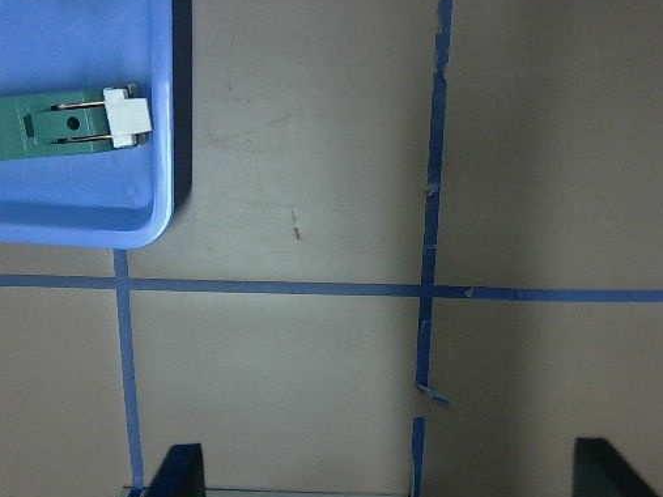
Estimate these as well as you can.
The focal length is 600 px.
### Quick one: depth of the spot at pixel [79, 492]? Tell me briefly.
21.4 inches or so.

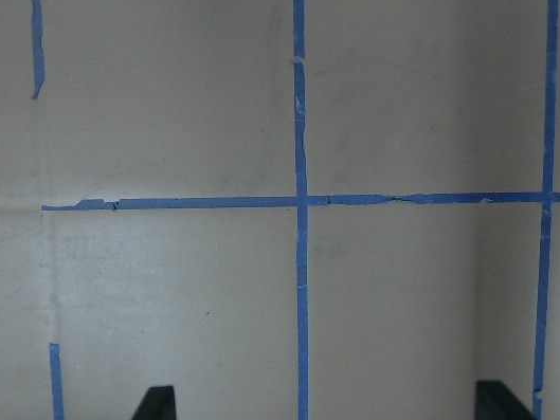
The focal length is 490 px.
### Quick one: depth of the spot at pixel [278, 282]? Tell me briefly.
18.9 inches or so.

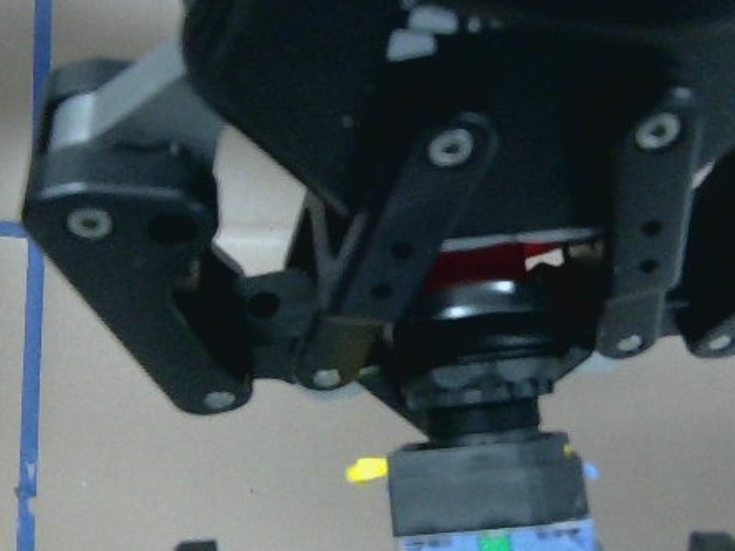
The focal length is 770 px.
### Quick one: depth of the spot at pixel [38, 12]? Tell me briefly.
18.6 inches or so.

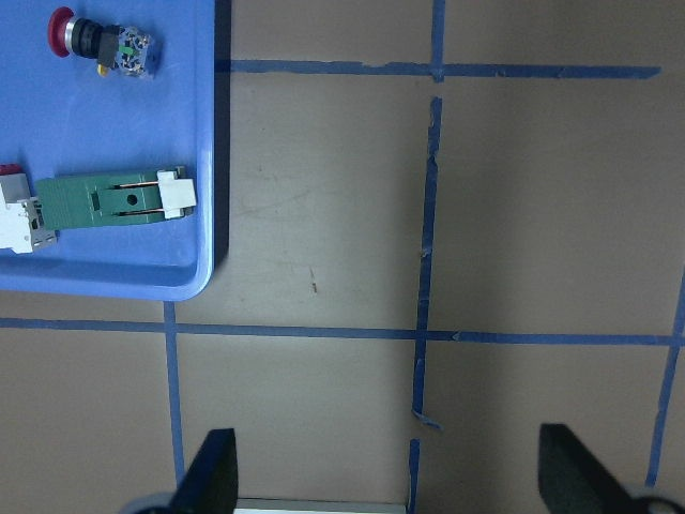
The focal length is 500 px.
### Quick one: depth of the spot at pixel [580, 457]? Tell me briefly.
4.8 inches or so.

